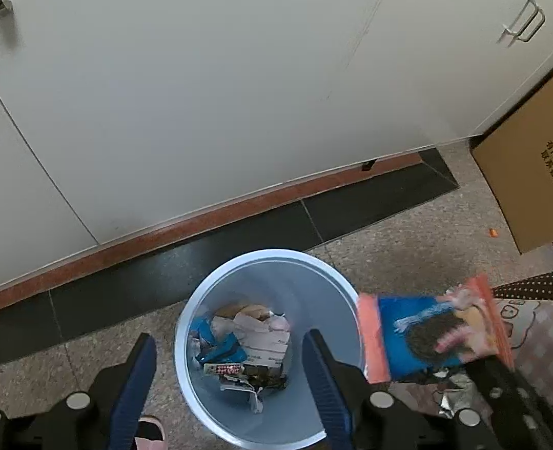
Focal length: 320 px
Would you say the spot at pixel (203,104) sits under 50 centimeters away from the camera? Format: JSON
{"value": true}
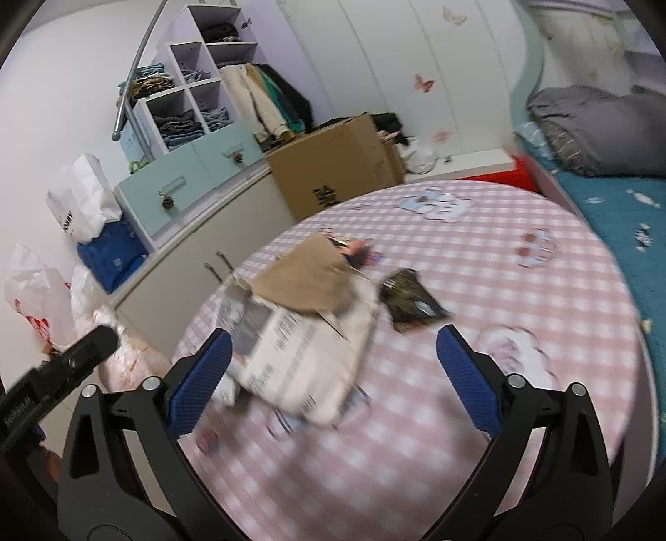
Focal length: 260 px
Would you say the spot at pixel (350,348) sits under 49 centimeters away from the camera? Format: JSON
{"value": true}
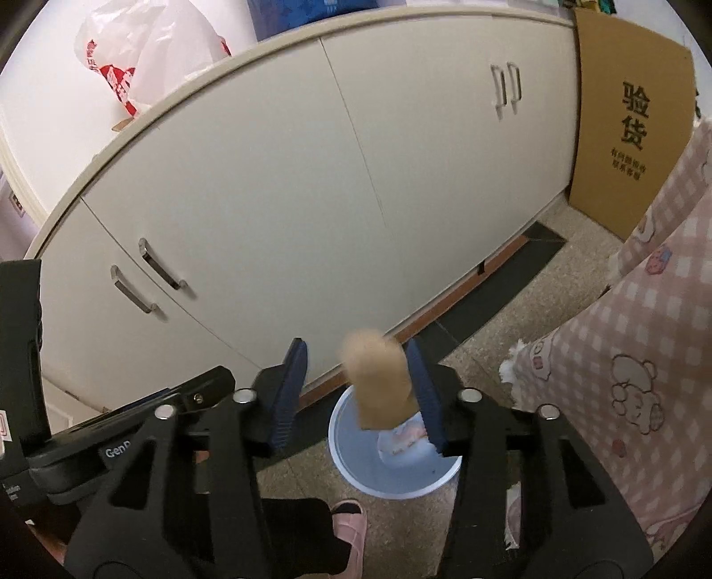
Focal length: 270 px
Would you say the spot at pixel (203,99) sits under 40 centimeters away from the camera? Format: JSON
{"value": true}
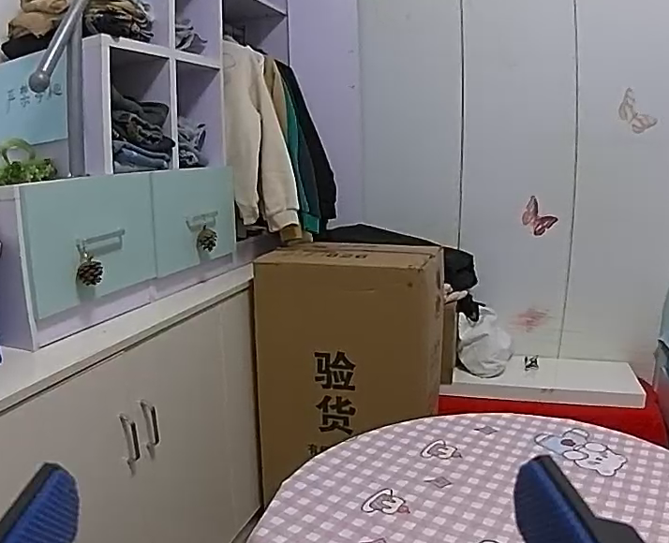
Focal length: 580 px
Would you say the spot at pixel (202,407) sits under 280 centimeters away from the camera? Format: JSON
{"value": true}
